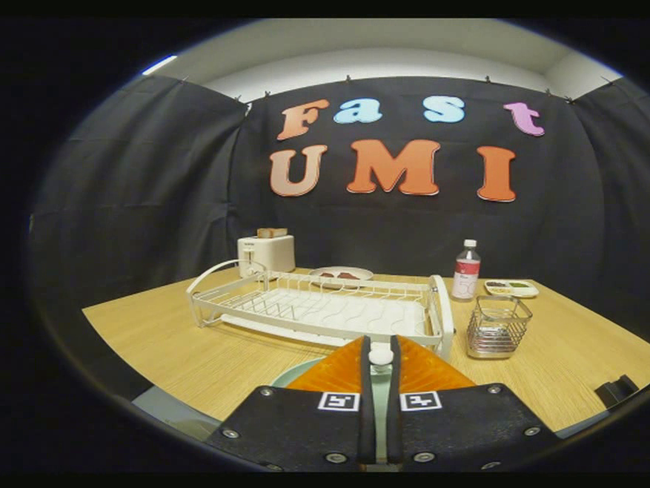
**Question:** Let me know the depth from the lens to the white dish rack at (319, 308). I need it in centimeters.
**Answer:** Looks like 49.4 cm.

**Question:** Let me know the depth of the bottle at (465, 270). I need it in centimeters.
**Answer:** Looks like 49.7 cm.

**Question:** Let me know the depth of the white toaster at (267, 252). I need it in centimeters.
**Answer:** Looks like 71.5 cm.

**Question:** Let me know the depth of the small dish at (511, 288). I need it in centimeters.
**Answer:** Looks like 53.4 cm.

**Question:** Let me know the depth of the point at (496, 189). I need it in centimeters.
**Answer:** Looks like 68.4 cm.

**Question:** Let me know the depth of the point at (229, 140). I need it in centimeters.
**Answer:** Looks like 104.3 cm.

